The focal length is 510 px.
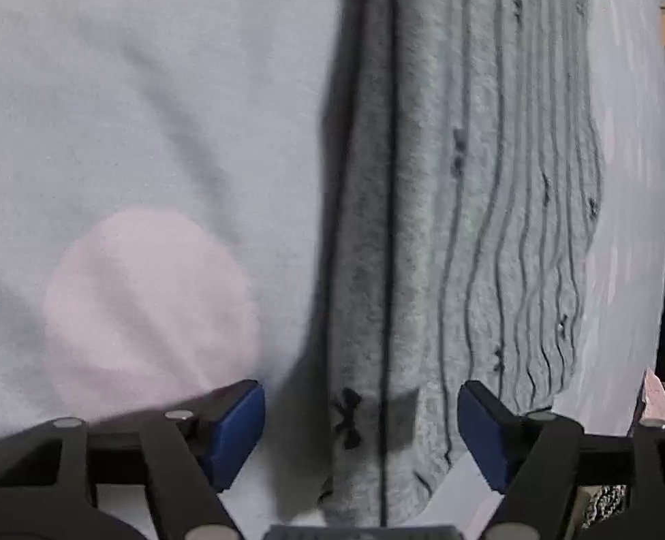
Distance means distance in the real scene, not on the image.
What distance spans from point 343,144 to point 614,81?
19.46 inches

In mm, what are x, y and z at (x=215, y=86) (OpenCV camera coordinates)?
(-31, -47, 123)

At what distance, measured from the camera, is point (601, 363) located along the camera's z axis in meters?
0.541

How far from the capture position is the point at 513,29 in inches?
9.26

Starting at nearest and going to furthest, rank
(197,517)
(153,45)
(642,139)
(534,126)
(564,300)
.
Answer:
(197,517), (153,45), (534,126), (564,300), (642,139)

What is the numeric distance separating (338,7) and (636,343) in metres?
0.927

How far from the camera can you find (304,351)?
6.36 inches

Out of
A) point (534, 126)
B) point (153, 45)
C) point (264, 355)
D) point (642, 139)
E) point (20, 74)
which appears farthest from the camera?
point (642, 139)

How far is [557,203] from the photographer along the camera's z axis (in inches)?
12.47

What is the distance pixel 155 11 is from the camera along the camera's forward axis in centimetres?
10.5

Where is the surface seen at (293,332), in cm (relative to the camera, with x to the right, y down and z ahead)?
(-1.2, 1.9, 15.6)

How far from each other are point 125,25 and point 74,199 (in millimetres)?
41

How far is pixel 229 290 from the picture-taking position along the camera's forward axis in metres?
0.135

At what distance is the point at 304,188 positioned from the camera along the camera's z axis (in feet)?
0.499

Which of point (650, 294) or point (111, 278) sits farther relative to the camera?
point (650, 294)

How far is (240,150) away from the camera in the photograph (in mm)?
132

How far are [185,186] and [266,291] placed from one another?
4.0 cm

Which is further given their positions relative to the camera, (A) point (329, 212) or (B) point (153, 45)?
(A) point (329, 212)

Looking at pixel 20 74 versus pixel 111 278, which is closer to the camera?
pixel 20 74

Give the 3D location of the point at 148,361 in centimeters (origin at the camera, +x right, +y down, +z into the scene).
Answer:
(-4.6, 2.2, 11.8)

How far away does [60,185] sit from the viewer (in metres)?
0.095

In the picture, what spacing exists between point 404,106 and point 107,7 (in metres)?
0.096

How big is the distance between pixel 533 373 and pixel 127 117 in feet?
0.927
